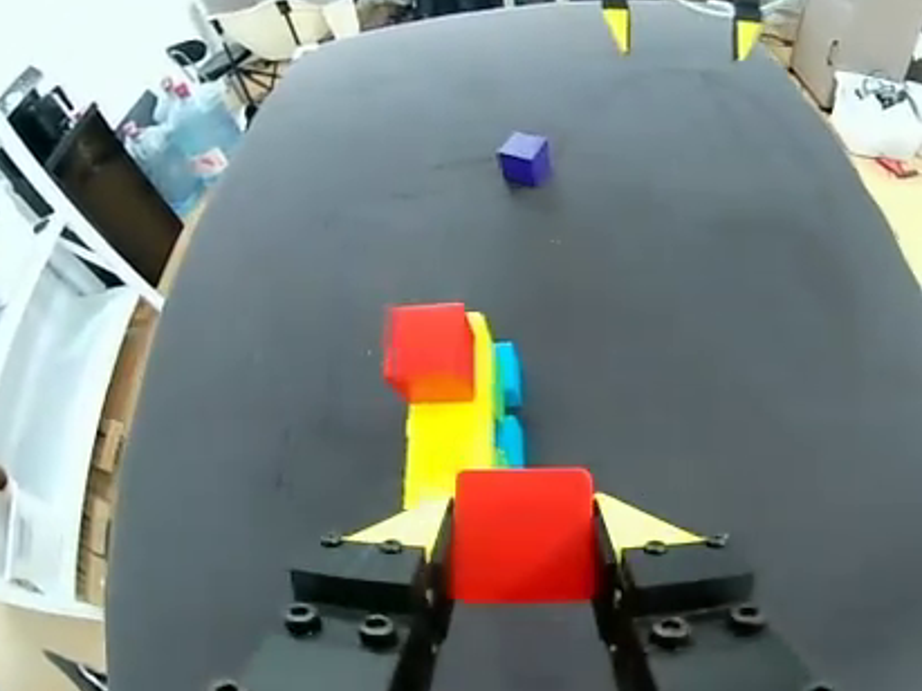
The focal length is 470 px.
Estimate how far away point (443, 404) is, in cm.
19.5
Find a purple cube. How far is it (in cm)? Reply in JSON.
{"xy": [523, 155], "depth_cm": 35.7}
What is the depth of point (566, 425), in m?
0.28
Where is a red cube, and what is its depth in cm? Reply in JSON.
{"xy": [427, 366], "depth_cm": 17.3}
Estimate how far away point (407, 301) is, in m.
0.34
